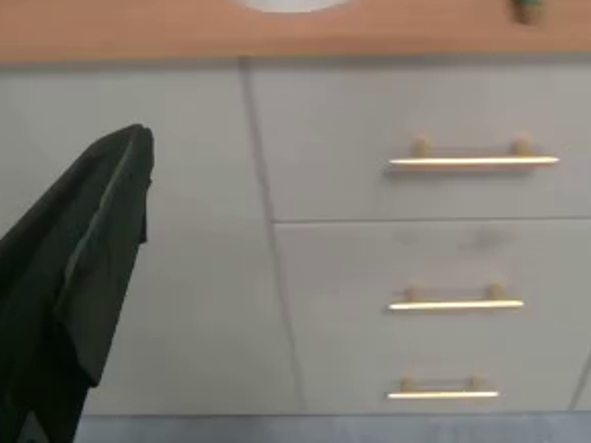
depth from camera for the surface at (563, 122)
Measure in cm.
The surface at (563, 122) appears at a camera distance of 58.5 centimeters.
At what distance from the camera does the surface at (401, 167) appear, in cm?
The estimated depth of the surface at (401, 167) from the camera is 63.5 centimeters.
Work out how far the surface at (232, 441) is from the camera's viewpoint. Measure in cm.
From where the picture was taken, the surface at (232, 441) is about 111.2 centimeters away.
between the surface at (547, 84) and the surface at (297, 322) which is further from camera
Of the surface at (547, 84) and the surface at (297, 322), the one with the larger depth is the surface at (297, 322).
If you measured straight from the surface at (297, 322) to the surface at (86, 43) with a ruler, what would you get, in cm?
Taking depth into account, the surface at (297, 322) and the surface at (86, 43) are 47.4 centimeters apart.
